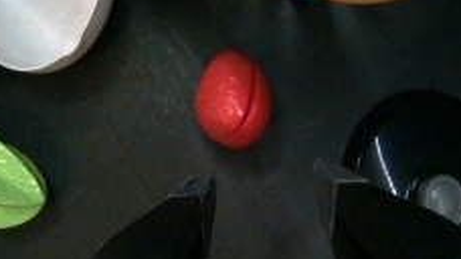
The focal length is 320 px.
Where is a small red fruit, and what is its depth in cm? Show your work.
Pixel: (233, 100)
Endpoints: (198, 83), (270, 119)
Size in pixels = √((270 - 198)² + (119 - 83)²) = 80 px
True size ≈ 5.1 cm
Distance from the camera = focal length × true size / size in pixels = 320 × 5.1 / 80 = 20.4 cm
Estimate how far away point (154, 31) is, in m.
0.248
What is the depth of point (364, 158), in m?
0.229
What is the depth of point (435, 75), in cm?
23.4
